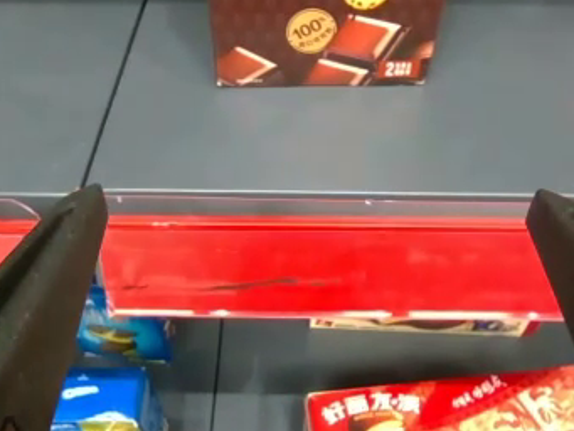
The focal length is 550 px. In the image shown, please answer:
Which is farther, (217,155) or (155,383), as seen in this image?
(155,383)

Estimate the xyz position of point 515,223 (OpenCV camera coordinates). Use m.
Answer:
(0.080, 0.003, 0.192)

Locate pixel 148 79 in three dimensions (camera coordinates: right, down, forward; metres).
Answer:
(-0.060, -0.059, 0.238)

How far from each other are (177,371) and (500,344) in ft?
1.115

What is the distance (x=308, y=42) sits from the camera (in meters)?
0.217

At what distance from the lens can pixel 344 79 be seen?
0.230 m

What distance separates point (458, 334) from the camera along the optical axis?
1.908 ft

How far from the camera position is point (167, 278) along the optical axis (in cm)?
19.8

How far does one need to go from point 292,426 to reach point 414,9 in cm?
43.5

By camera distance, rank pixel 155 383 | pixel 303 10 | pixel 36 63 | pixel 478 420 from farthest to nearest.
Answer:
pixel 155 383, pixel 478 420, pixel 36 63, pixel 303 10

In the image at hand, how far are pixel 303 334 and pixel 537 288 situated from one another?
1.363 feet

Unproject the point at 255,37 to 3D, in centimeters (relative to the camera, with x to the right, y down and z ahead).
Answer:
(-1.2, -6.9, 21.5)

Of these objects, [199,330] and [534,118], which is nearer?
[534,118]

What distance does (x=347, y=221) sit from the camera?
0.628ft

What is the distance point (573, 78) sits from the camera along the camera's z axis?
0.774 ft

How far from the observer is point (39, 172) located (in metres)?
0.204

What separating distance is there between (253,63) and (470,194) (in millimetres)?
100

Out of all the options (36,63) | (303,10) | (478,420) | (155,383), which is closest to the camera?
(303,10)

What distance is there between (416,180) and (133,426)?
335mm

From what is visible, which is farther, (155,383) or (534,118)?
(155,383)

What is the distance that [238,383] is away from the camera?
1.847 feet

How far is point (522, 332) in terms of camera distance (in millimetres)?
576

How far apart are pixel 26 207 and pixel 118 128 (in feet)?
0.154
